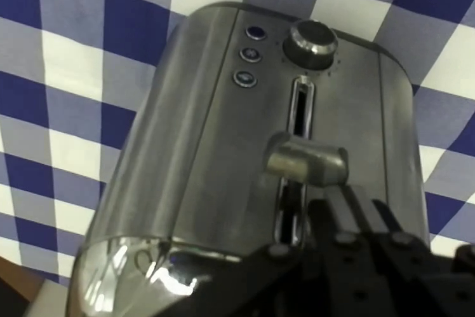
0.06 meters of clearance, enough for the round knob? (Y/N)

Y.

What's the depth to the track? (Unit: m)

The depth at the track is 0.209 meters.

